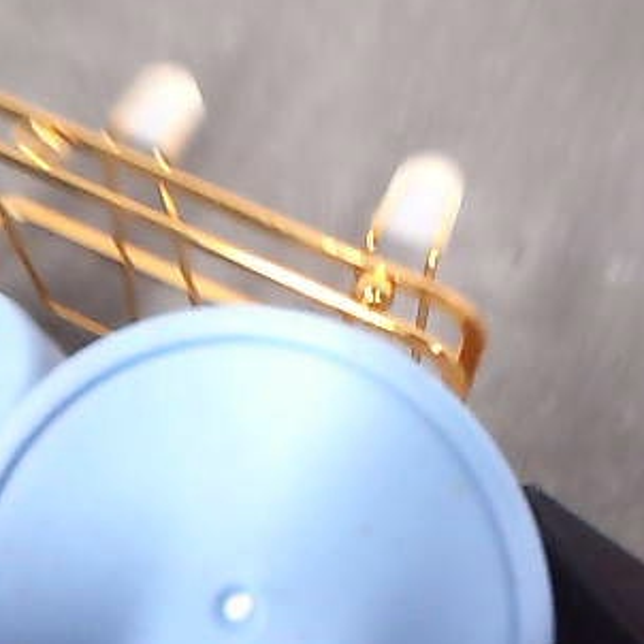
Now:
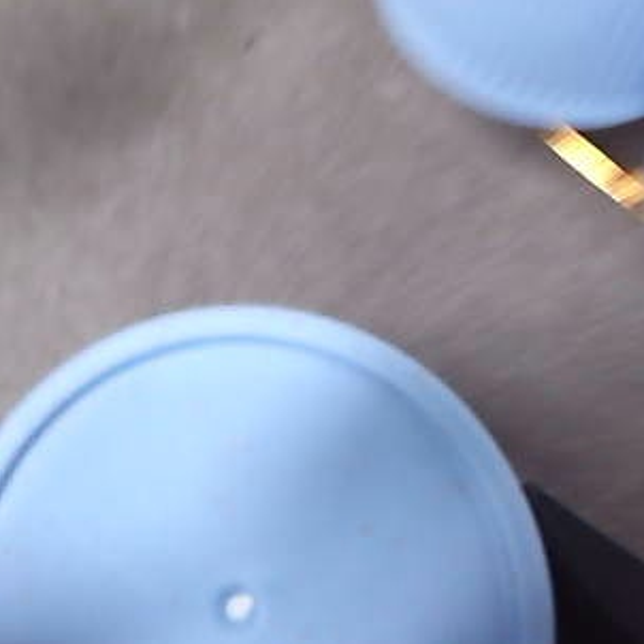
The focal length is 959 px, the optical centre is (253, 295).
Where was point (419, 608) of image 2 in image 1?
moved
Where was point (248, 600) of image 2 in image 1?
moved
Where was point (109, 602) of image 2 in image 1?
moved
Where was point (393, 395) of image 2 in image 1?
moved
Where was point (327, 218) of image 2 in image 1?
out of view
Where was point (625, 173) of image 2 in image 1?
out of view
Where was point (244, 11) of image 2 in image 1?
out of view
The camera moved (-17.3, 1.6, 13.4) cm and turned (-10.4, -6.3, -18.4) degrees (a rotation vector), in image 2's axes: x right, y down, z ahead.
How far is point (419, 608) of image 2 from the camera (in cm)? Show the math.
In image 1: it moved, so can't triangulate
Depth ≈ 8.8 cm
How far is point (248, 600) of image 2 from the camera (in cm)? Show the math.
In image 1: it moved, so can't triangulate
Depth ≈ 8.8 cm
